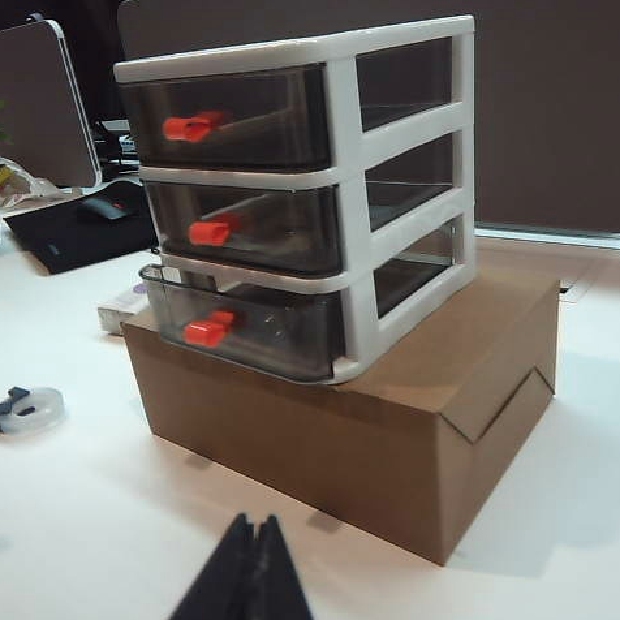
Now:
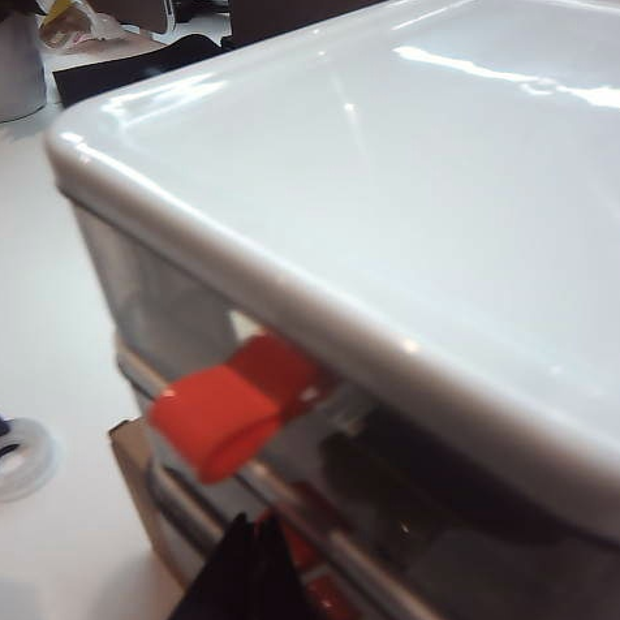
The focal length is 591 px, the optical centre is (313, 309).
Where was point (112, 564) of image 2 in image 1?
[124, 444]
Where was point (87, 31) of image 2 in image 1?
[27, 192]
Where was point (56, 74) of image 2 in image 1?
[7, 219]
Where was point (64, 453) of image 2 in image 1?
[72, 405]
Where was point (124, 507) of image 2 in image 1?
[125, 419]
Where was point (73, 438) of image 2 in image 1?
[77, 397]
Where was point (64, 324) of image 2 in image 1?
[52, 348]
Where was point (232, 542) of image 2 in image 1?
on the gripper
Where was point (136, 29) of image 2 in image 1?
[68, 189]
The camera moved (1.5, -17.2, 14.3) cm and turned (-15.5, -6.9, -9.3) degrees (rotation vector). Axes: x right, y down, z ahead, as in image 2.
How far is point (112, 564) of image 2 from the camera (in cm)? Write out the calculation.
Same point in image 1: (124, 444)
Lens distortion: small
Corrected for the turn = (124, 444) rotated by (15.5, 6.9, 9.3) degrees = (197, 256)
Shift in y = 256 - 564 = -308 px
Pixels from centre = 256 - 309 = -53 px
Depth = (focal length * move down - pixels from centre * move ahead) / shift = (591 * (-17.2) - (-53) * 14.3) / (-308) = (-10165.2 - (-757.9)) / (-308) = -9407.3 / (-308) = 30.5 cm
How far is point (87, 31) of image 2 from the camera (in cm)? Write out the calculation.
Same point in image 1: (27, 192)
Lens distortion: small
Corrected for the turn = (27, 192) rotated by (15.5, 6.9, 9.3) degrees = (122, -20)
Shift in y = -20 - 31 = -51 px
Pixels from centre = -20 - 309 = -329 px
Depth = (focal length * move down - pixels from centre * move ahead) / shift = (591 * (-17.2) - (-329) * 14.3) / (-51) = (-10165.2 - (-4704.7)) / (-51) = -5460.5 / (-51) = 107.1 cm
